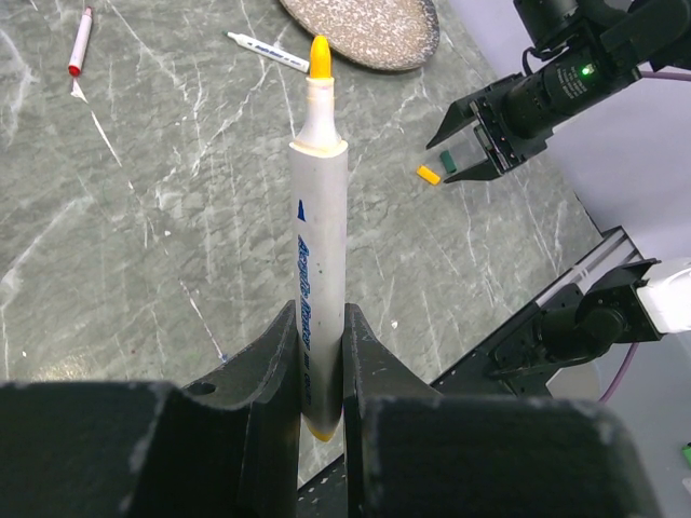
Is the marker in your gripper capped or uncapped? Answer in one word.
Uncapped
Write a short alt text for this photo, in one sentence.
A robot gripper holds a marker above a grey marbled tabletop, with other markers, a round plate and another robot arm nearby.
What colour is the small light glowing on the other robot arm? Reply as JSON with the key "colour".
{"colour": "green"}
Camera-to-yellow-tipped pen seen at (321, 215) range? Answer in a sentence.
Its depth is about 0.090 m.
